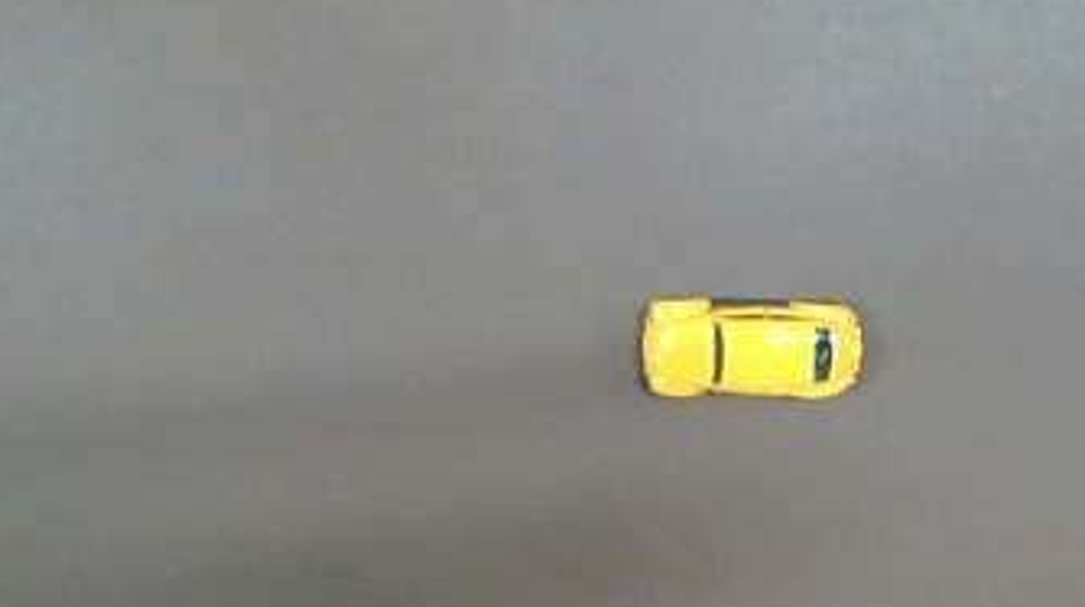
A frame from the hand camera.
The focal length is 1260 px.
the car camera distance (inches) = 23.6
the car span across (inches) = 1.8
the car len (inches) = 4.2
